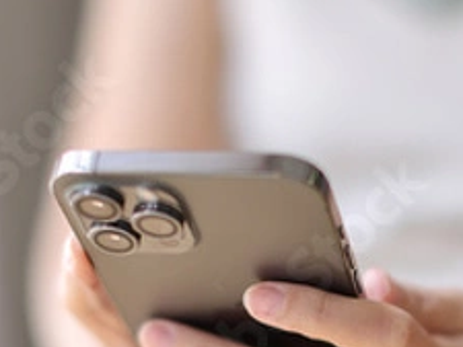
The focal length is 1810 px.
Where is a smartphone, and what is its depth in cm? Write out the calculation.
Location: (212, 241)
Opposite edges: (52, 179), (357, 294)
Apparent span = sqrt((357 - 52)^2 + (294 - 179)^2) = 326 px
True span: about 9.2 cm
Distance = focal length * true span / apparent span = 1810 * 9.2 / 326 = 51.1 cm
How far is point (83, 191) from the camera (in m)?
0.49
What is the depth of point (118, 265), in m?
0.54
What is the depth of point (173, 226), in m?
0.51
